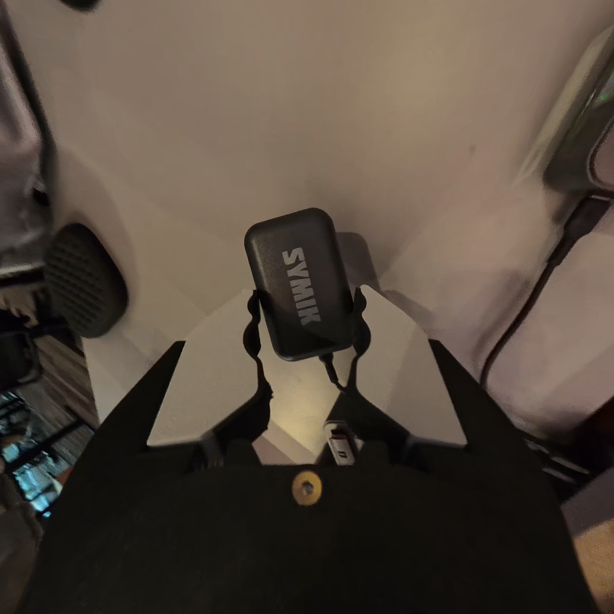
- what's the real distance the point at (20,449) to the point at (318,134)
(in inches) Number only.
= 269.0
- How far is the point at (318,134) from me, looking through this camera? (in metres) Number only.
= 0.169
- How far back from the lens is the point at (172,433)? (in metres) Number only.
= 0.063
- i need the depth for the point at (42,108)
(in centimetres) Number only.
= 28.1
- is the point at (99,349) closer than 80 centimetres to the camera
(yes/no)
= yes
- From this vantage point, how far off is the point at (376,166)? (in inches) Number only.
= 6.3
